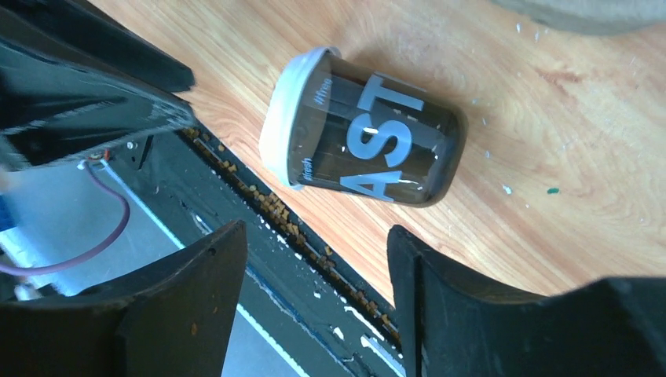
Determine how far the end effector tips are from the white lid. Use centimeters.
~6.9 cm.

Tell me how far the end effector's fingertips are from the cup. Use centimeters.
~5.4 cm.

